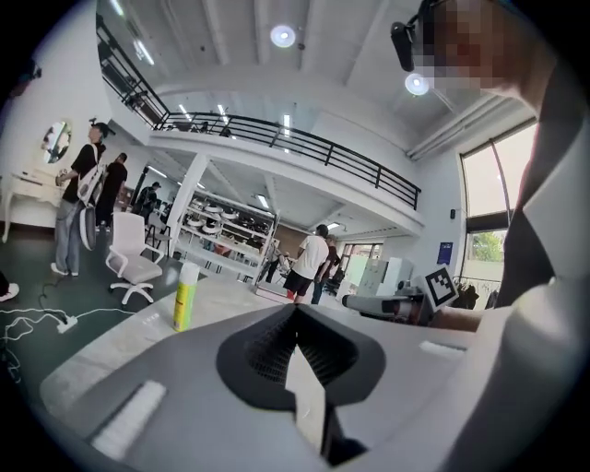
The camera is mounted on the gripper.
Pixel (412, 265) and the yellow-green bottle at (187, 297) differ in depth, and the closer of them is the yellow-green bottle at (187, 297).
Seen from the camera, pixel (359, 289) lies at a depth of 3.69 m.
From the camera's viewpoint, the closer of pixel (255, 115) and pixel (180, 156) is pixel (180, 156).
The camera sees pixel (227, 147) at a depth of 2.48 m.
